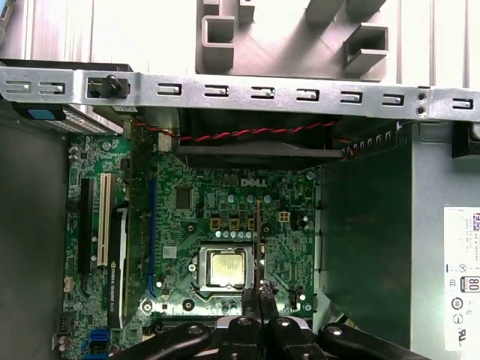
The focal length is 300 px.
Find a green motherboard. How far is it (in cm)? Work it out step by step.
Position in the image: (190, 213)
Edges: (66, 243), (314, 245)
Size in pixels = √((314 - 66)² + (245 - 243)²) = 248 px
True size ≈ 24.4 cm
Depth = focal length × true size / size in pixels = 300 × 24.4 / 248 = 29.5 cm
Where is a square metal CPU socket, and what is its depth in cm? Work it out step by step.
Position in the image: (223, 264)
Edges: (225, 244), (225, 291)
Size in pixels = 291 - 244 = 47 px
True size ≈ 4.6 cm
Depth = focal length × true size / size in pixels = 300 × 4.6 / 47 = 29.4 cm
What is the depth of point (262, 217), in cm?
29.8
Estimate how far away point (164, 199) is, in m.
0.29
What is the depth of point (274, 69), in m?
0.32
